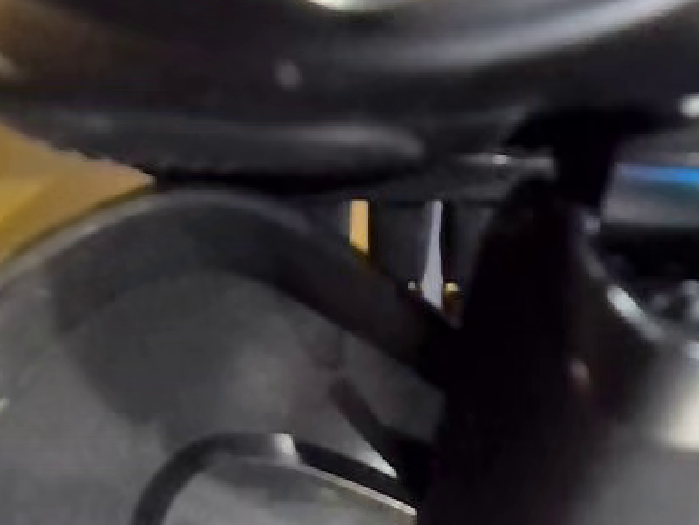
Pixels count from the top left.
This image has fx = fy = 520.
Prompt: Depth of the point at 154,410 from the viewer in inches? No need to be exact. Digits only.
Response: 4

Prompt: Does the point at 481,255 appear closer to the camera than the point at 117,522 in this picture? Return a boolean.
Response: true

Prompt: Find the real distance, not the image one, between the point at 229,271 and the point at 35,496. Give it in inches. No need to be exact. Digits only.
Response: 2

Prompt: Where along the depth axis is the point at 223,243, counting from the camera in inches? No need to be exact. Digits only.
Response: 3

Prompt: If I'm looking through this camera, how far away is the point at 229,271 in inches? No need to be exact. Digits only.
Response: 3

